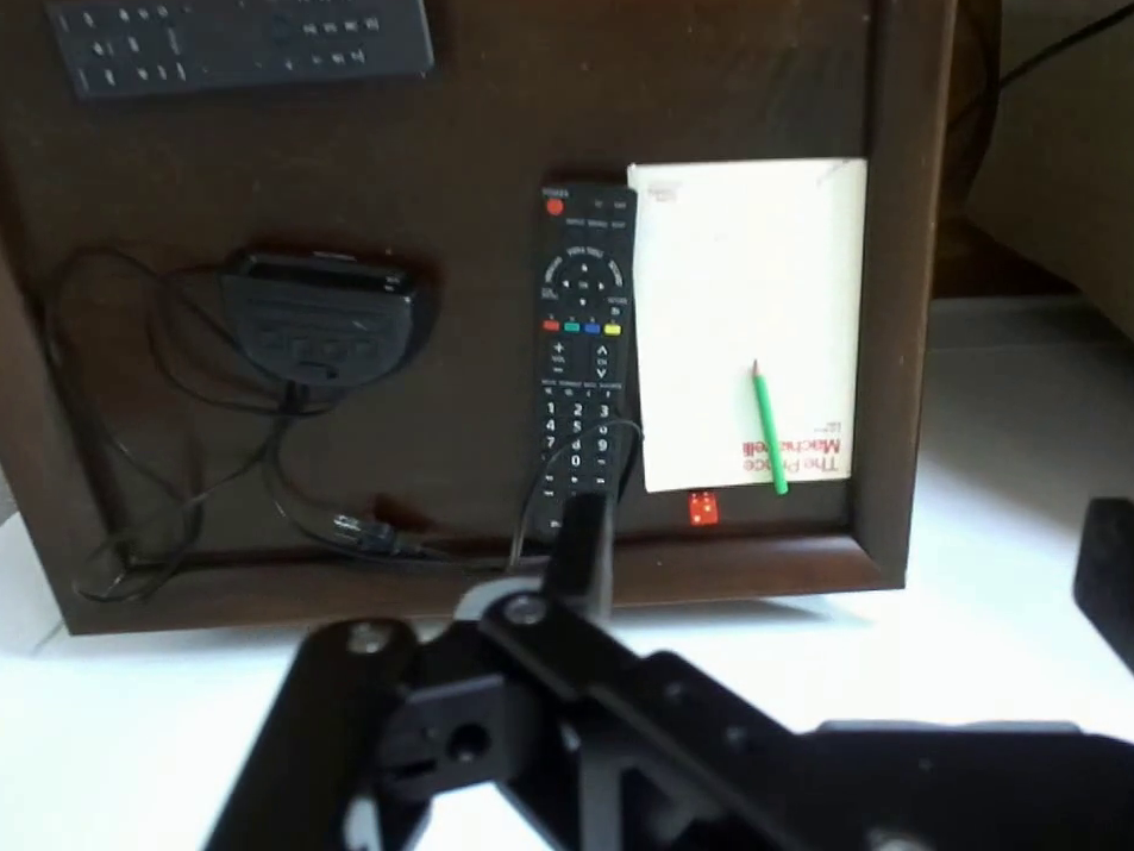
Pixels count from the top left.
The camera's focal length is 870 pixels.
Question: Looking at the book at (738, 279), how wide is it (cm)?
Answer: 12.5 centimetres

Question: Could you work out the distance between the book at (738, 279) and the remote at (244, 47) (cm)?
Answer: 26.4 centimetres

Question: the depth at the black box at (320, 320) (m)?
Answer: 0.442 metres

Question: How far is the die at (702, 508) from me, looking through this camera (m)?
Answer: 0.531 metres

